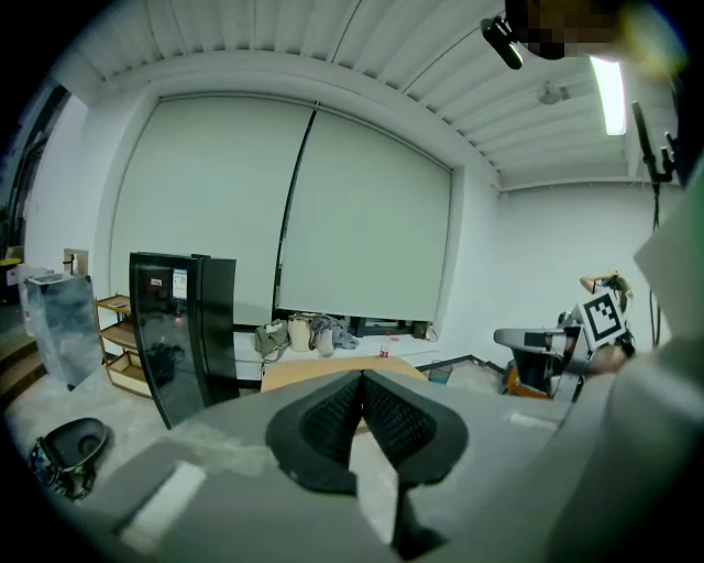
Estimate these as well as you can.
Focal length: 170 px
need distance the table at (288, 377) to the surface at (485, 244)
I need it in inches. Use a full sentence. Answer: The distance of the table at (288, 377) from the surface at (485, 244) is about 101.3 in.
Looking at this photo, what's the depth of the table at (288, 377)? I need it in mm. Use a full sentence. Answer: From the lens, the table at (288, 377) is about 808 mm away.
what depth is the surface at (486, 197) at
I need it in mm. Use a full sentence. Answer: The z-distance from the camera to the surface at (486, 197) is 1780 mm.
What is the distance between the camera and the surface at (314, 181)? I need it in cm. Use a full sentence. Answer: The camera sees the surface at (314, 181) at a depth of 125.3 cm.
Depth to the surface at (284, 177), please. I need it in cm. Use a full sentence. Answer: The surface at (284, 177) sits 113.8 cm from the camera.
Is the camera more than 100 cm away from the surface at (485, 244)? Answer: Yes
